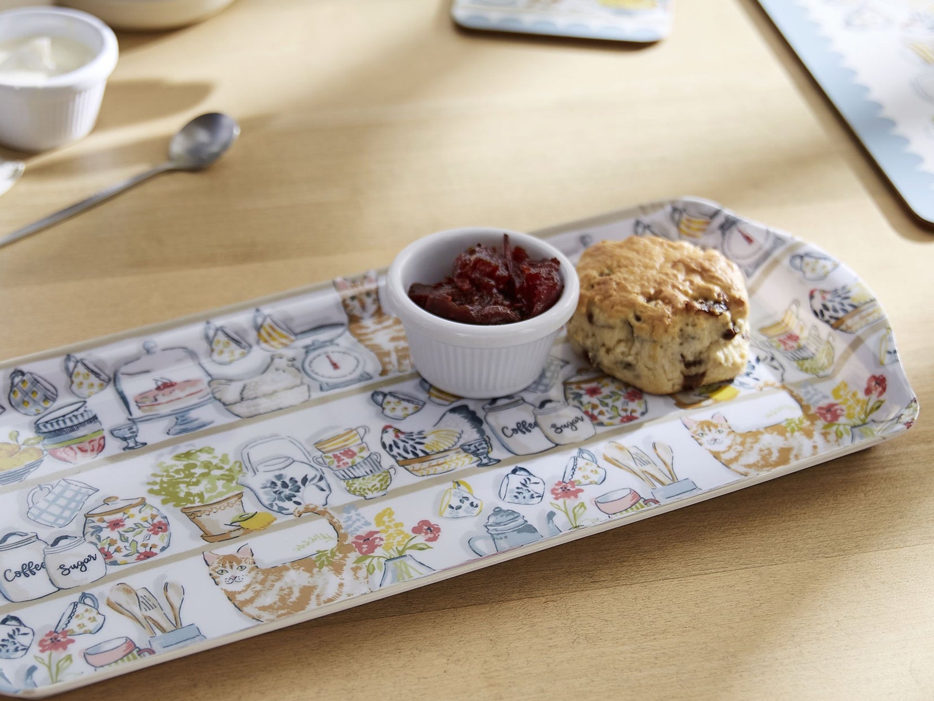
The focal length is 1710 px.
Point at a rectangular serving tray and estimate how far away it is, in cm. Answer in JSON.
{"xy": [323, 466], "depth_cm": 57.4}
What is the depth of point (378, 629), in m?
0.530
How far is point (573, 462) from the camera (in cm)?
57.3
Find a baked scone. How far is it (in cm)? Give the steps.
Pixel: (660, 313)
Endpoints: (581, 288), (746, 341)
Apparent size = √((746 − 581)² + (341 − 288)²) = 173 px
Actual size ≈ 6.0 cm
Depth = focal length × actual size ÷ apparent size = 1710 × 6.0 ÷ 173 = 59.3 cm
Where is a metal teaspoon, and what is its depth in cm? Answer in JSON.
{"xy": [179, 158], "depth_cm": 71.0}
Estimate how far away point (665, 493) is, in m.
0.561
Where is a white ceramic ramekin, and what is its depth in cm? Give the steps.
Pixel: (474, 342)
Endpoints: (394, 261), (541, 368)
Apparent size = √((541 − 394)² + (368 − 261)²) = 182 px
Actual size ≈ 6.2 cm
Depth = focal length × actual size ÷ apparent size = 1710 × 6.2 ÷ 182 = 58.3 cm
